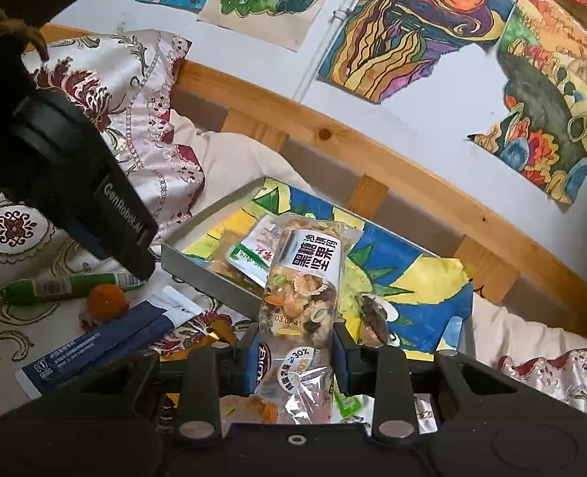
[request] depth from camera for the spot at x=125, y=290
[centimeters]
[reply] 29.2
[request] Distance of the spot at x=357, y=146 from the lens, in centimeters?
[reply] 51.4
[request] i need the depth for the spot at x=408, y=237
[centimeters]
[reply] 52.7
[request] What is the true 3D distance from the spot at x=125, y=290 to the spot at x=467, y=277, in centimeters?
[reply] 48.5
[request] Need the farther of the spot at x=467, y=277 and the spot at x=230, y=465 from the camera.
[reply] spot at x=467, y=277
